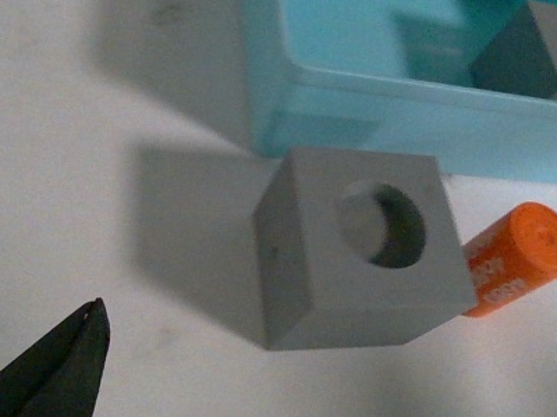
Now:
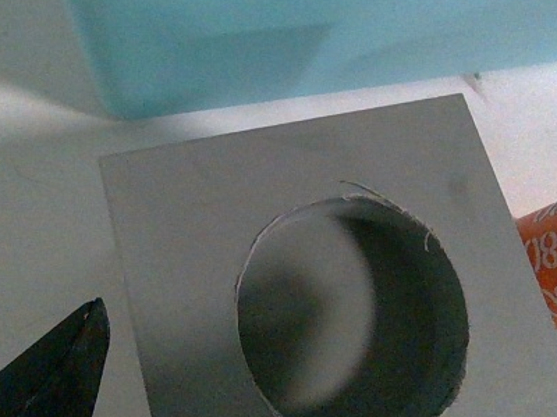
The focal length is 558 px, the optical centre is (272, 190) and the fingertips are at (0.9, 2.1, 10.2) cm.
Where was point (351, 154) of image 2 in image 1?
[386, 167]
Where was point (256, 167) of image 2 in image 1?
[348, 163]
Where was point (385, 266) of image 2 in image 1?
[391, 220]
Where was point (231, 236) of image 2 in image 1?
[337, 183]
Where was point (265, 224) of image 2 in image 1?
[350, 182]
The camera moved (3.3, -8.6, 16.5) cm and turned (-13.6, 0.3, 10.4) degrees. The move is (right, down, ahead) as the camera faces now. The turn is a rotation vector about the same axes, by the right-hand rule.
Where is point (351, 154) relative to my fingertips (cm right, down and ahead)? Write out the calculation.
Match in image 1: (386, 167)
Lens distortion: small
With the camera's turn undone = (386, 167) rotated by (13.6, -0.3, -10.4) degrees = (369, 10)
Parallax in y = 10 - 154 = -144 px
Pixels from centre = 10 - 190 = -180 px
Depth = (focal length * move down - pixels from centre * move ahead) / parallax = (558 * (-8.6) - (-180) * 16.5) / (-144) = (-4798.8 - (-2970)) / (-144) = -1828.8 / (-144) = 12.7 cm
Right of the camera = (x - centre x) * depth / focal length = (351 - 272) * 12.7 / 558 = 1.8 cm
Down from the camera = (y - centre y) * depth / focal length = (154 - 190) * 12.7 / 558 = -0.8 cm
Offset = (right, down, depth) - fingertips = (1.8, -0.8, 12.7) - (0.9, 2.1, 10.2) = (0.9, -2.9, 2.5) cm
Would the fingertips close on that exact spot? no
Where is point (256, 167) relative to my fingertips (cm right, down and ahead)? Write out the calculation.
Match in image 1: (348, 163)
Lens distortion: small
With the camera's turn undone = (348, 163) rotated by (13.6, -0.3, -10.4) degrees = (330, 13)
Parallax in y = 13 - 167 = -154 px
Pixels from centre = 13 - 190 = -177 px
Depth = (focal length * move down - pixels from centre * move ahead) / parallax = (558 * (-8.6) - (-177) * 16.5) / (-154) = (-4798.8 - (-2920.5)) / (-154) = -1878.3 / (-154) = 12.2 cm
Right of the camera = (x - centre x) * depth / focal length = (256 - 272) * 12.2 / 558 = -0.3 cm
Down from the camera = (y - centre y) * depth / focal length = (167 - 190) * 12.2 / 558 = -0.5 cm
Offset = (right, down, depth) - fingertips = (-0.3, -0.5, 12.2) - (0.9, 2.1, 10.2) = (-1.2, -2.6, 2.0) cm
Would the fingertips close on that exact spot? no
